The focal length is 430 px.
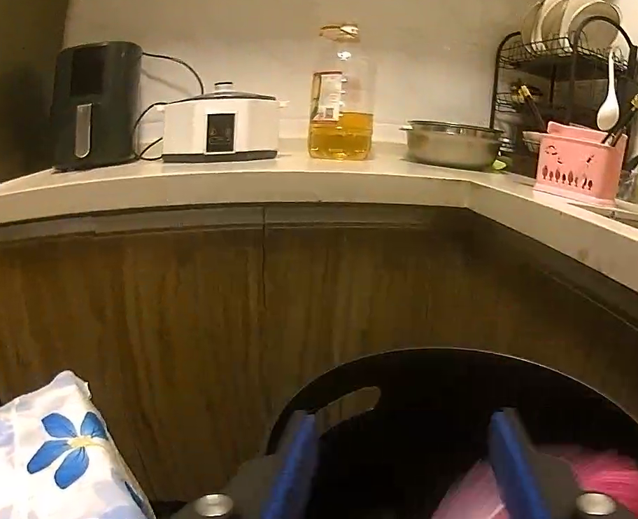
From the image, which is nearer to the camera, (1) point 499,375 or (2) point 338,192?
(1) point 499,375

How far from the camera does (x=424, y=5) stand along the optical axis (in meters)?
1.12

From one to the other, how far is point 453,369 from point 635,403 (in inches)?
9.37

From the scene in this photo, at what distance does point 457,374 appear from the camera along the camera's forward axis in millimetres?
295

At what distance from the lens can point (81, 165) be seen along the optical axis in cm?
86.0

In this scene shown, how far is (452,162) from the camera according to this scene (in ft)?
3.38

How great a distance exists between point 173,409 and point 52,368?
0.864ft

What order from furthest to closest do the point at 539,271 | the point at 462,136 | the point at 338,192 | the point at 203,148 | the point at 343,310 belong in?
the point at 462,136 > the point at 203,148 > the point at 343,310 > the point at 338,192 > the point at 539,271

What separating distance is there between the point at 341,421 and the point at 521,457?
21.6cm

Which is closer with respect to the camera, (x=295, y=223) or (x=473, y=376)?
(x=473, y=376)

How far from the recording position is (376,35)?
1.14m

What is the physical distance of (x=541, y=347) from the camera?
520mm

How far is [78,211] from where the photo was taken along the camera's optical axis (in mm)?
626

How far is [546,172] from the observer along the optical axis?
0.69 metres

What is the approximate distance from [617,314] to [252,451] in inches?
28.18

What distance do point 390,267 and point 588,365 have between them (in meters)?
0.39

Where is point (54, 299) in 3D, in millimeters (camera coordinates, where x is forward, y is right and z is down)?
(674, -482, 52)

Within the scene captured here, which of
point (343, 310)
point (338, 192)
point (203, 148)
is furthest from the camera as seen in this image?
point (203, 148)

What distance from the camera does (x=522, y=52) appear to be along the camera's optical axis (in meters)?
1.08

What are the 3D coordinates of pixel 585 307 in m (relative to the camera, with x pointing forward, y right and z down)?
(0.434, 0.309, 0.049)

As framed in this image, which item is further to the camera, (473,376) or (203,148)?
(203,148)

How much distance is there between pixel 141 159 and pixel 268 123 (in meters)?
0.37

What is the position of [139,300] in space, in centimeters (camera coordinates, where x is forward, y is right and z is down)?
(69.9, -31.2, 6.1)
